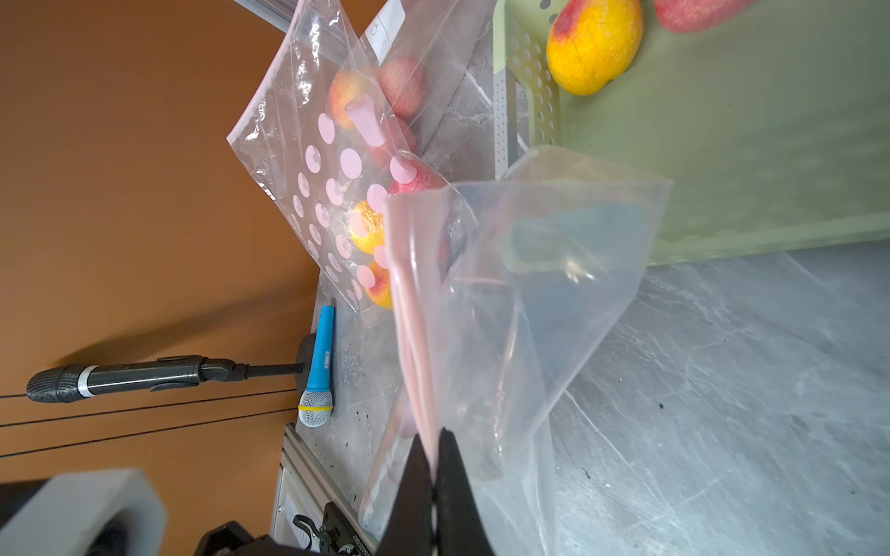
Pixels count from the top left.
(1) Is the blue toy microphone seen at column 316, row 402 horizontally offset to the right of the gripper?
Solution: no
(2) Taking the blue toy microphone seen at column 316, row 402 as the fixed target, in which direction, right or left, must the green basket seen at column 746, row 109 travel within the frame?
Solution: left
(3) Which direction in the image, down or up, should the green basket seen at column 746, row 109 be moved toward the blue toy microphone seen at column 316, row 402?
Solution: down
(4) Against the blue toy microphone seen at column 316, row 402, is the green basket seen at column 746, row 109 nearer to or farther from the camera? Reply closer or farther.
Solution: closer
